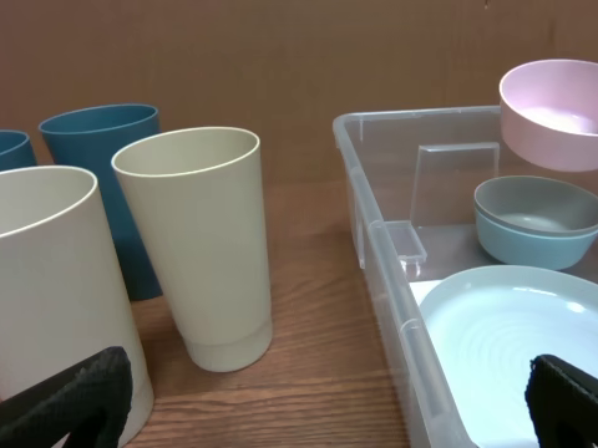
Is the bowl located at (564, 131) or the container located at (421, 154) located closer to the gripper's fingertips?

The bowl

gripper needs to line up with the plate located at (507, 312). which way should it move sideways, left or right?

Right

With the plate located at (507, 312) as the fixed target, is the bowl located at (564, 131) moved down or up in the image?

Down

